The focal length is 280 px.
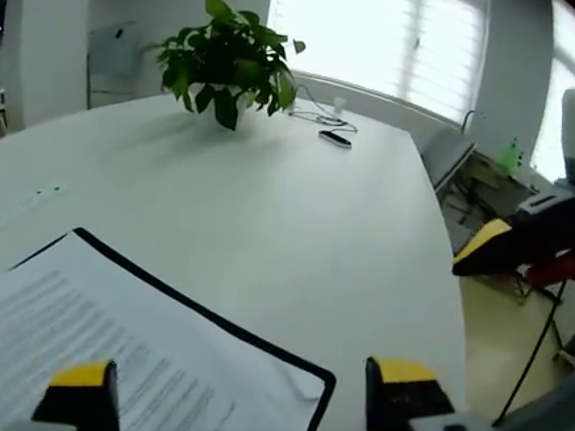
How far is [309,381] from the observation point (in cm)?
17.1

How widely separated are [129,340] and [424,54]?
7.805 feet

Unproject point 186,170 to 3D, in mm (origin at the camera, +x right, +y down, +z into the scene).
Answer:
(-172, -80, 451)

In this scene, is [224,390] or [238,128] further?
[238,128]

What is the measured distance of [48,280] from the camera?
0.589ft

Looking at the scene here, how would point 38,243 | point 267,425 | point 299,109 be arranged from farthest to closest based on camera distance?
point 299,109 > point 38,243 > point 267,425

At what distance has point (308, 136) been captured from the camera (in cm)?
82.3

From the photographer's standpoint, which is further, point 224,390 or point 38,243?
point 38,243

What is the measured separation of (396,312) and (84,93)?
312.3 cm

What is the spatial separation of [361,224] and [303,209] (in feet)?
0.298

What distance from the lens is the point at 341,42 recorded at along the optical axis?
1.878m

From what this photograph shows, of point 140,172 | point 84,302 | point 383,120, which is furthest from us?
point 383,120

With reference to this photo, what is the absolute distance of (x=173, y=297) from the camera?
8.67 inches

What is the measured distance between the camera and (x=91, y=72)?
2.419 meters

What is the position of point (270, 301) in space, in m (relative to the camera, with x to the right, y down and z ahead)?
(-0.015, 0.079, 0.247)

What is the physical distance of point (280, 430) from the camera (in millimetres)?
130

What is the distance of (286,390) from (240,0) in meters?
2.650

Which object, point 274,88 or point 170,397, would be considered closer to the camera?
point 170,397

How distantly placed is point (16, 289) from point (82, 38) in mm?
2913

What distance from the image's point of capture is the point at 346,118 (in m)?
1.348

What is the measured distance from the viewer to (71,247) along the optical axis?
8.87 inches

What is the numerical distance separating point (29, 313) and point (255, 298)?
20.9 cm

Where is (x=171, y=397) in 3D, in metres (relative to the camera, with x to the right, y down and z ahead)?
(-0.069, 0.115, 0.136)
